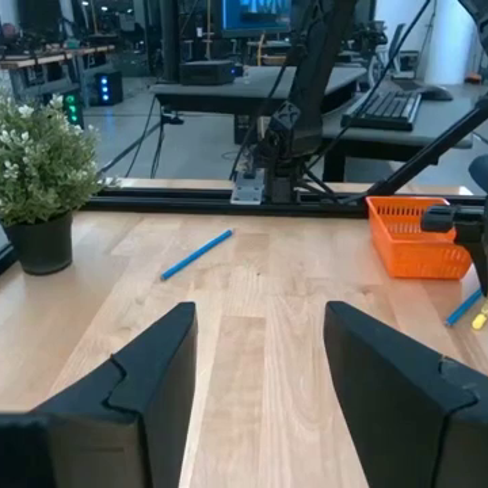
Query: In the direction the gripper is pointing, how far off is the potted plant? Answer in inches.
Result: 14.5 inches
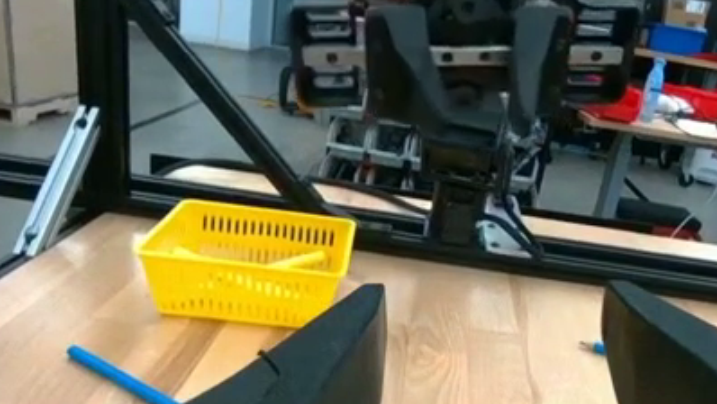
Query: In the direction the gripper is pointing, how far off is the blue pen at (148,394)? Answer in inches.
Result: 7.6 inches
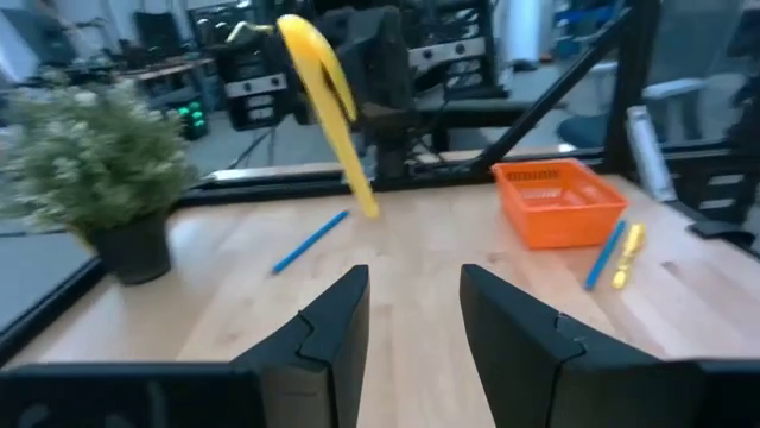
Query: In the direction the gripper is pointing, how far off is the potted plant? Answer in inches.
Result: 9.4 inches
